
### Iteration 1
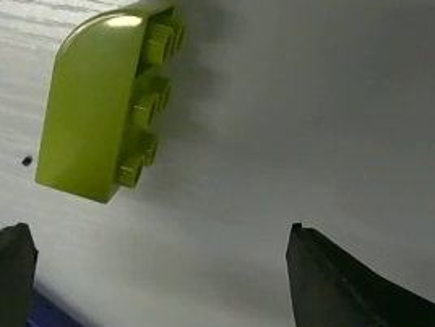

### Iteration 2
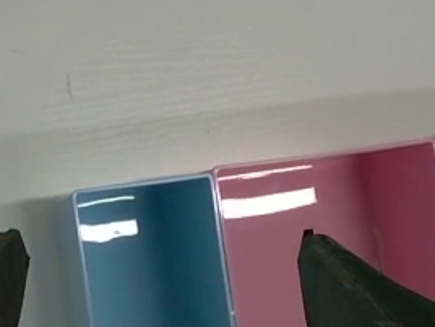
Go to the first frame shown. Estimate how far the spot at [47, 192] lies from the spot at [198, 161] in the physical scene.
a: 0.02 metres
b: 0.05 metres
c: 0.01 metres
b: 0.05 metres
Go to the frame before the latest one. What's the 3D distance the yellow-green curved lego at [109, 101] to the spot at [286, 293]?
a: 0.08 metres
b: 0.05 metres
a: 0.08 metres
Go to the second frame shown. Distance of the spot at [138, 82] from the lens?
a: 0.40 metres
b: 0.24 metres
a: 0.40 metres
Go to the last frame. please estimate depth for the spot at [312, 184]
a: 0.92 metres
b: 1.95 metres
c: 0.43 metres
c: 0.43 metres
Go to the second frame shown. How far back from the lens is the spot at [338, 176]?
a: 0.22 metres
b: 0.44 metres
b: 0.44 metres
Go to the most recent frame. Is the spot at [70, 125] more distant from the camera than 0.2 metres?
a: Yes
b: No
a: Yes
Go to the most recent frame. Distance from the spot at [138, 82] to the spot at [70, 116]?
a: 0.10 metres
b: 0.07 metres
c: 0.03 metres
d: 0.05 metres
d: 0.05 metres
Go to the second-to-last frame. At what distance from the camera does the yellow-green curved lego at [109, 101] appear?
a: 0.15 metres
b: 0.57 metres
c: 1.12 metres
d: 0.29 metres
a: 0.15 metres
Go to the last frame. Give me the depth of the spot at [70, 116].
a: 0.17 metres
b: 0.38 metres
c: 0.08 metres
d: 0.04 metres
b: 0.38 metres
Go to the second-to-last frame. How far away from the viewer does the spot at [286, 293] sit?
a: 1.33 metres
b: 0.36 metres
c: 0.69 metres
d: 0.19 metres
d: 0.19 metres
